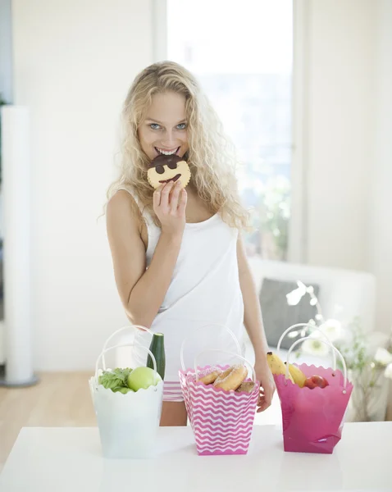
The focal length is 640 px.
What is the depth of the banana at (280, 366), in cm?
128.6
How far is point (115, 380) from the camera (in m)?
1.208
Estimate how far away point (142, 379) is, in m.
1.196
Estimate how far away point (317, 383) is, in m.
1.279
